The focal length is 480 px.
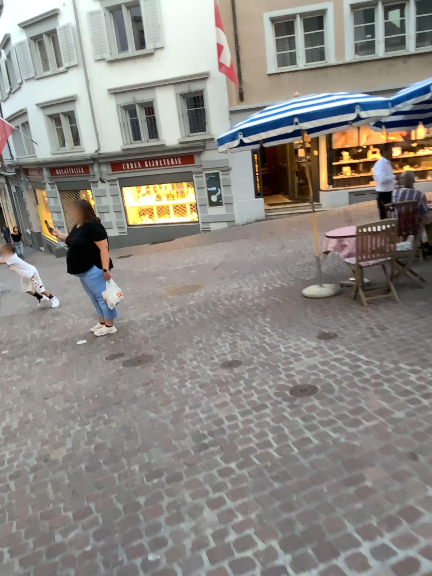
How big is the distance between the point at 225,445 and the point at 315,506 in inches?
30.5

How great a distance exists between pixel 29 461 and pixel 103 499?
84cm

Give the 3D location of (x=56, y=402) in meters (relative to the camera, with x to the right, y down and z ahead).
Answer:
(-1.32, 1.01, 3.99)

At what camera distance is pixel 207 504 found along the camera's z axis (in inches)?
91.3

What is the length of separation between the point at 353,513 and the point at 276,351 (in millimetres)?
2231

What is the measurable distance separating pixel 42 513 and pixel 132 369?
2.02m

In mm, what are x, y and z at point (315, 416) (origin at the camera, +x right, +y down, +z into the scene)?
(623, 838, 2979)

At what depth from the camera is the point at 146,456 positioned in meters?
2.87

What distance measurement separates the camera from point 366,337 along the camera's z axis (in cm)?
418

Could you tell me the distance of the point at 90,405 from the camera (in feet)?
12.5

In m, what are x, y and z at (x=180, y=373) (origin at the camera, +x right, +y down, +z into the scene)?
(-0.30, 0.80, 4.14)

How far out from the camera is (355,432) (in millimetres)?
2717

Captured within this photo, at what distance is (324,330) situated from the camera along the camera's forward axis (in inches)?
179

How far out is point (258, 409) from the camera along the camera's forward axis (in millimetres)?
3209

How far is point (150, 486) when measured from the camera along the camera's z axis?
2.56 meters

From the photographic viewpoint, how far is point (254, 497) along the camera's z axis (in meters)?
2.31

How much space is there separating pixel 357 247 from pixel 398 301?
2.33 feet

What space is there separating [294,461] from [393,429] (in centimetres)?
60
